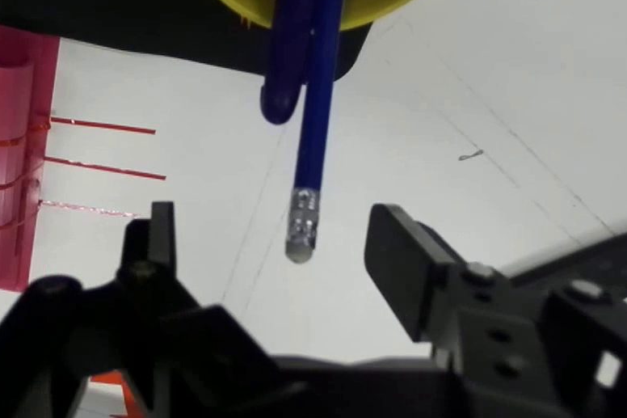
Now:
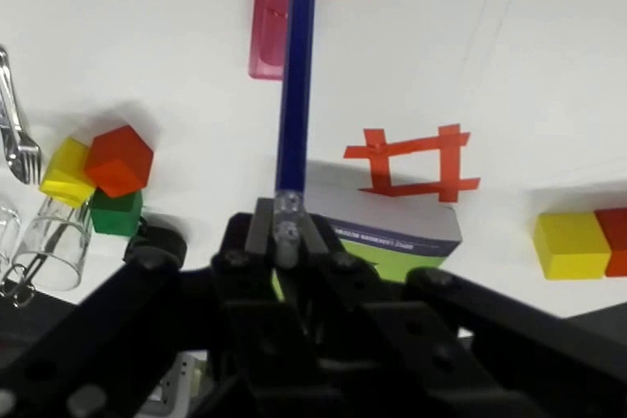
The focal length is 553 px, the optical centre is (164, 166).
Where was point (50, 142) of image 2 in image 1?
out of view
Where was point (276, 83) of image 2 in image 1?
[3, 292]
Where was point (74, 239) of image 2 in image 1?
out of view
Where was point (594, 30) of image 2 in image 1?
[356, 287]
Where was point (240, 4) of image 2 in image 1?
out of view
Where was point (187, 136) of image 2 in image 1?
out of view
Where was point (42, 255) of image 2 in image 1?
out of view
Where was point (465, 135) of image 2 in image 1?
hidden
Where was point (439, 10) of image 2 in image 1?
[192, 243]
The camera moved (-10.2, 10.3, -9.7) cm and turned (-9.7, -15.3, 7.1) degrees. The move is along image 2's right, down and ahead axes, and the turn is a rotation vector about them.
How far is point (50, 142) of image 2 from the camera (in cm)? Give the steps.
Match in image 1: out of view, so can't triangulate
Depth by eye ≈ 62.2 cm
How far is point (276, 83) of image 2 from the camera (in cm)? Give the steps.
Match in image 1: (3, 292)
Lens distortion: small
With the camera's turn undone = (3, 292) rotated by (9.7, 15.3, -7.1) degrees = (167, 202)
Parallax in y = 202 - 83 = 119 px
Pixels from centre = 202 - 166 = 36 px
Depth = (focal length * move down - pixels from centre * move ahead) / parallax = (553 * 10.3 - 36 * (-9.7)) / 119 = (5695.9 - (-349.2)) / 119 = 6045.1 / 119 = 50.8 cm
